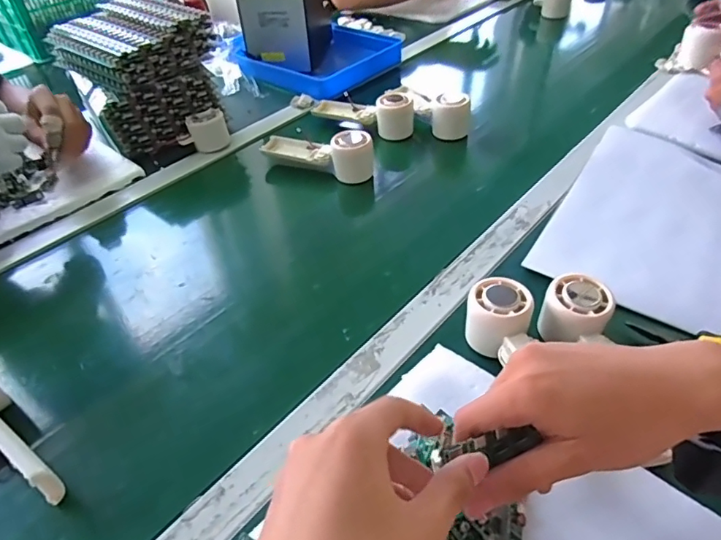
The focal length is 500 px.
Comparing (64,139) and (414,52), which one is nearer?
(64,139)

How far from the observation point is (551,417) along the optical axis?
26.0 centimetres

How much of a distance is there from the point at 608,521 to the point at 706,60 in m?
0.77

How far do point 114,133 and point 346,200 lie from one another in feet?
1.18

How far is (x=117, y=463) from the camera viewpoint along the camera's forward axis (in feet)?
1.36

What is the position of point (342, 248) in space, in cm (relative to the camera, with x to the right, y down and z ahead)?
(-2.3, -2.6, 61.2)

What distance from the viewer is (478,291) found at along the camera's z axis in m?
0.46

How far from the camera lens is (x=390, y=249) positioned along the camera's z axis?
59.5 centimetres

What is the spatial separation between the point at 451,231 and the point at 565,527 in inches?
14.01

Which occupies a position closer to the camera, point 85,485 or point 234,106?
point 85,485

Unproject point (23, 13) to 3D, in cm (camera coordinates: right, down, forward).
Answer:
(-130.9, -99.8, 193.5)

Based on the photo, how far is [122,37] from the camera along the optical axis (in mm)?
725

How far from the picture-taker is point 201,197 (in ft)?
2.82

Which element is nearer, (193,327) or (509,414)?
(509,414)

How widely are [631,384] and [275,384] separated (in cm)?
30.6

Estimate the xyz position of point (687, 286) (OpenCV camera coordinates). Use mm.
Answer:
(351, 17, 544)

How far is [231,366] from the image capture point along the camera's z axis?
48.4 centimetres

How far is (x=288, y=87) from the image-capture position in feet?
3.04

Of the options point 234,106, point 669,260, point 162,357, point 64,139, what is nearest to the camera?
point 162,357

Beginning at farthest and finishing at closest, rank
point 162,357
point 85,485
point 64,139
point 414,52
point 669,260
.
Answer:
point 414,52, point 64,139, point 669,260, point 162,357, point 85,485

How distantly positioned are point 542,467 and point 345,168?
505 millimetres

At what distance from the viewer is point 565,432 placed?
0.26 meters

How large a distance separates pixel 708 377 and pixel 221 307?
42.8cm
